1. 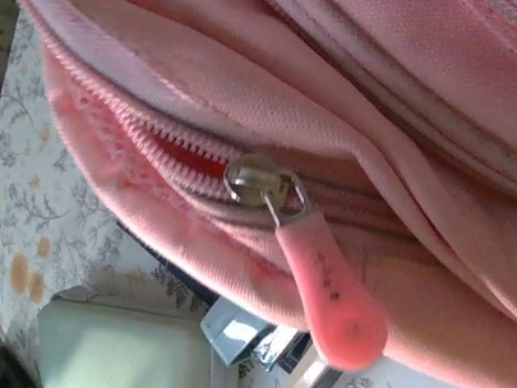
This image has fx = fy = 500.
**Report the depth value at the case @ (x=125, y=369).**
Close to 10.9 inches.

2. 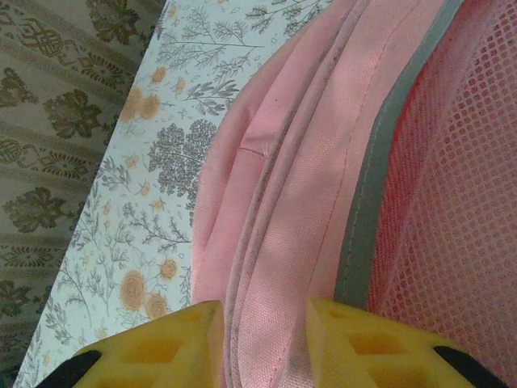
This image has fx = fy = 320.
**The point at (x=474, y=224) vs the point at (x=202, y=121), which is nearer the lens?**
The point at (x=474, y=224), by the look of it.

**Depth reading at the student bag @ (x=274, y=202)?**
Roughly 4.9 inches from the viewpoint.

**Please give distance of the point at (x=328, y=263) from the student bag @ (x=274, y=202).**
I get 1.3 inches.

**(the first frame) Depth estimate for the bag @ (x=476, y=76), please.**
4.1 inches or so.

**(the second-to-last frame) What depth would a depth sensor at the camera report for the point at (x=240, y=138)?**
Looks like 3.9 inches.

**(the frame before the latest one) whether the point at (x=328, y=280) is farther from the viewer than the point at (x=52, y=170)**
No.

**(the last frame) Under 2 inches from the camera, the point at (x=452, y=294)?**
No.

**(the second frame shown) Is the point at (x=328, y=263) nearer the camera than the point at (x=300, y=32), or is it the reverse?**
Looks like the point at (x=328, y=263).

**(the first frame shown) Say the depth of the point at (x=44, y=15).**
That's 4.1 inches.

